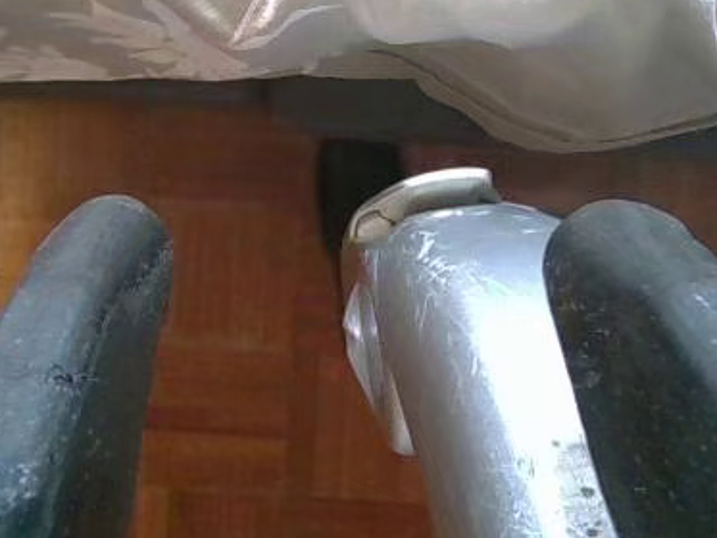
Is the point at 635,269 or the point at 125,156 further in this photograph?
the point at 125,156

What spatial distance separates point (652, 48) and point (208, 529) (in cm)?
63.5

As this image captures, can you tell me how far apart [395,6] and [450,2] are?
16 mm

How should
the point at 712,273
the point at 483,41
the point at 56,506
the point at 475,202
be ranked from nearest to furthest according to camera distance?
1. the point at 56,506
2. the point at 712,273
3. the point at 483,41
4. the point at 475,202

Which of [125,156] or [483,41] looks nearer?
[483,41]

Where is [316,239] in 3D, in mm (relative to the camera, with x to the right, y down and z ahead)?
(-38, -27, 687)

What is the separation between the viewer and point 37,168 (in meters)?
0.656

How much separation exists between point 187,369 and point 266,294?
0.333ft

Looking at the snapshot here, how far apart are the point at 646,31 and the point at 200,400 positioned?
0.568 metres

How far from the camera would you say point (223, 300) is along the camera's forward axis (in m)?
0.696

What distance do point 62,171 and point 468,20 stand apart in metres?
0.516

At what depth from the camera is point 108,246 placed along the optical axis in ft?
0.270

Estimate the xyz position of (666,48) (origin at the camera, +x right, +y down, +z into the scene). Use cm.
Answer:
(9.6, -6.9, 24.5)

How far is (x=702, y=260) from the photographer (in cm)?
8.3

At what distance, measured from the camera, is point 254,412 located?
0.723 metres

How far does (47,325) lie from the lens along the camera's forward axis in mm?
67

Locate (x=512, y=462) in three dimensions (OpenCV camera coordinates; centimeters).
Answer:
(2.7, 3.5, 14.6)

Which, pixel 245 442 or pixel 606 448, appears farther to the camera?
pixel 245 442

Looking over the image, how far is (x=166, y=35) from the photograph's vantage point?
0.248 m

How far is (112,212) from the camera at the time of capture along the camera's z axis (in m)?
0.090

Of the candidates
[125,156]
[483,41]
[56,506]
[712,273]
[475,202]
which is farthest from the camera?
[125,156]

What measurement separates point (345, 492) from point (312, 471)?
3.7 centimetres

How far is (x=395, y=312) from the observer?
0.236m
